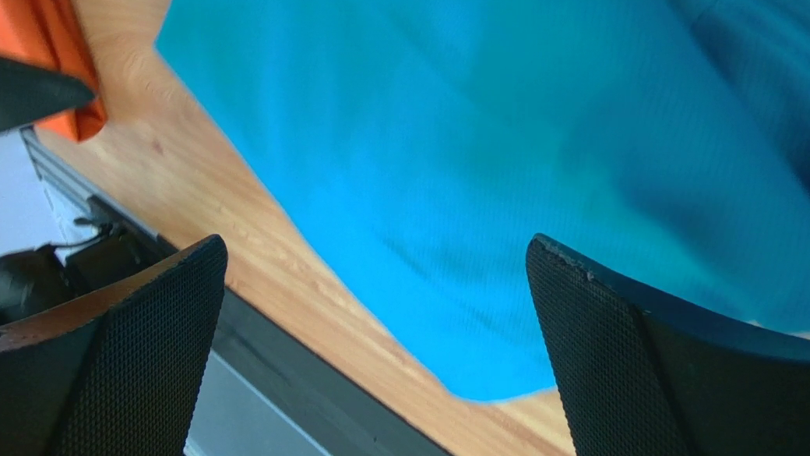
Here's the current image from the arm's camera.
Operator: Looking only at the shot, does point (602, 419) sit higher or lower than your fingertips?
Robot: lower
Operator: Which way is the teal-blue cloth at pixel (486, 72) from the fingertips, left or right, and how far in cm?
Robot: 3.4 right
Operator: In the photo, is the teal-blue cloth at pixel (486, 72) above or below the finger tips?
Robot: above
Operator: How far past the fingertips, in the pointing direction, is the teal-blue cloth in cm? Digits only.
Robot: 4.7
